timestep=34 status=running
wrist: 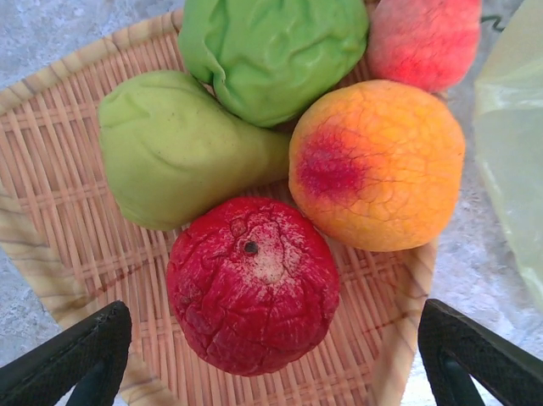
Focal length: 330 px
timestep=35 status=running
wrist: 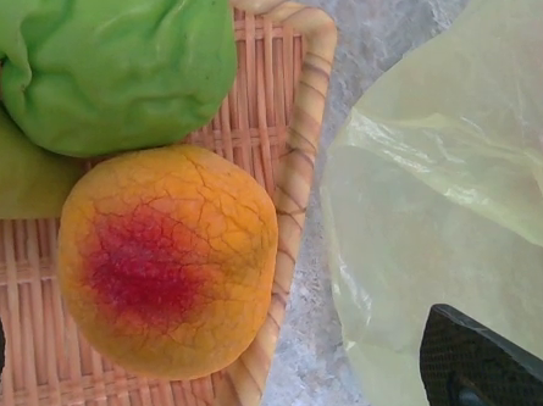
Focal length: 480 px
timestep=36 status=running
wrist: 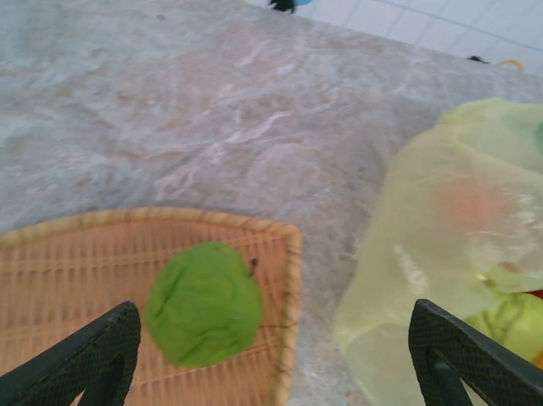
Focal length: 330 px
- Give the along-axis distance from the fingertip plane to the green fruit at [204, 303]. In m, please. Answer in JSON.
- {"answer_m": 0.062}
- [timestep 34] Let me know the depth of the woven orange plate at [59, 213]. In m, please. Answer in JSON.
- {"answer_m": 0.159}
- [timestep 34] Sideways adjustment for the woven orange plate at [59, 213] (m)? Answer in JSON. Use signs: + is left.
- {"left_m": 0.103}
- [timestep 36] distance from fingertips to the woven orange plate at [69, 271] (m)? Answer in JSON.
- {"answer_m": 0.180}
